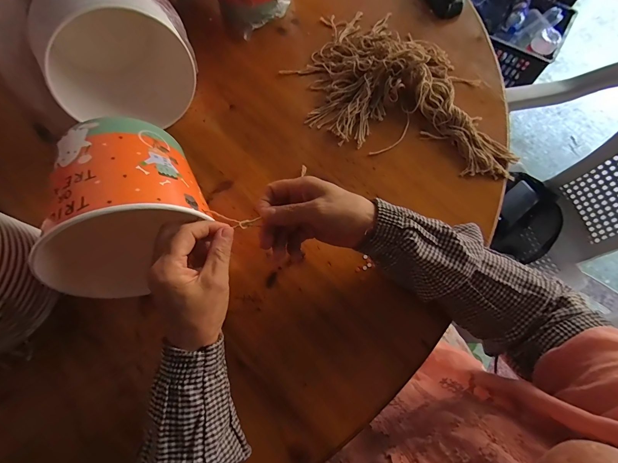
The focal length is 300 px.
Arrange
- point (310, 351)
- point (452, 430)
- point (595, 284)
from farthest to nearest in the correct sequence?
point (595, 284)
point (310, 351)
point (452, 430)

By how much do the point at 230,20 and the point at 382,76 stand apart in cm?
29.2

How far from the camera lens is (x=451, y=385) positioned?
0.381m

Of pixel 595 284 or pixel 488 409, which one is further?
pixel 595 284

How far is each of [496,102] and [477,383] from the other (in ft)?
1.373

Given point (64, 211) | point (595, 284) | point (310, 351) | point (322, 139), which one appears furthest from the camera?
point (595, 284)

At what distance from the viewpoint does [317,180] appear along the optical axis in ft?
0.977

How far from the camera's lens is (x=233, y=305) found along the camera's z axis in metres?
0.362

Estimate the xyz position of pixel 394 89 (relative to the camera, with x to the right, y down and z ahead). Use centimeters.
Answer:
(12.9, -21.3, 45.8)

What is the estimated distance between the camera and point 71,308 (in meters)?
0.352

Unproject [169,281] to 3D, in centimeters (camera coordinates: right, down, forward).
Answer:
(-11.3, 4.1, 24.2)

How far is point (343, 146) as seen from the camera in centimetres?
44.8

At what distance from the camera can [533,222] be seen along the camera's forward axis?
80.4cm

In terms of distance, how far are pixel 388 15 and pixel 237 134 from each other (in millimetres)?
353

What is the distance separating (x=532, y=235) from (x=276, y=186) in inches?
31.49

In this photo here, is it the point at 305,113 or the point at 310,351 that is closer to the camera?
the point at 310,351

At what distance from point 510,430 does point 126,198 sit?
0.375 m

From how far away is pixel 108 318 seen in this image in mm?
354

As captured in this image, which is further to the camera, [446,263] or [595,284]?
[595,284]

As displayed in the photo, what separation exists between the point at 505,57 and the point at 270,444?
1568 millimetres

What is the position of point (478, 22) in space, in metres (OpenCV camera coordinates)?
(0.306, -0.375, 0.552)

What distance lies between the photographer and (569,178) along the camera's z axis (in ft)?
2.590

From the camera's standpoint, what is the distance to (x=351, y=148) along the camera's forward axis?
447 millimetres
